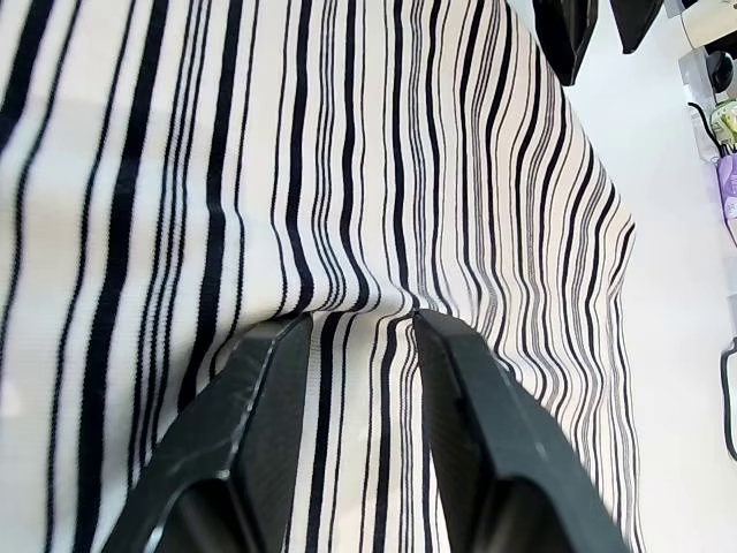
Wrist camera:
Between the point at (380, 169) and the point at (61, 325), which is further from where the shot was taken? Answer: the point at (380, 169)
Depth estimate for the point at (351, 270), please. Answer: roughly 10.9 cm
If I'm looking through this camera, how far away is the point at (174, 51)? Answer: roughly 8.4 cm
